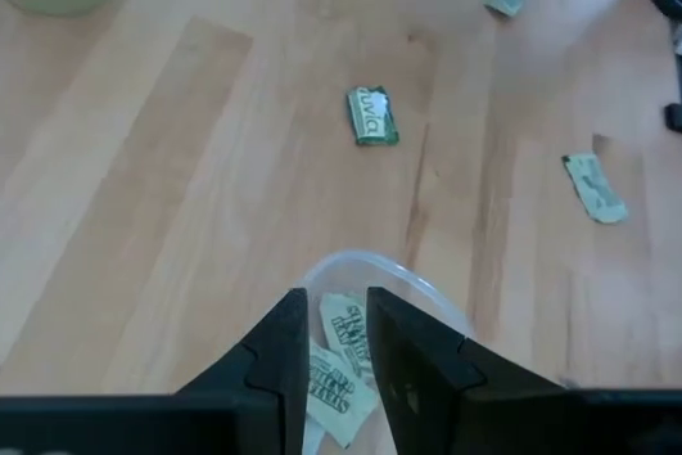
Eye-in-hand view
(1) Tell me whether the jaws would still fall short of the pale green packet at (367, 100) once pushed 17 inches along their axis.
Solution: no
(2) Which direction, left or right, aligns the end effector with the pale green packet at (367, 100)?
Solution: right
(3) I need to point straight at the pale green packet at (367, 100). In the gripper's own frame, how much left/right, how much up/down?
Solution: right 1.6 inches / up 1.6 inches
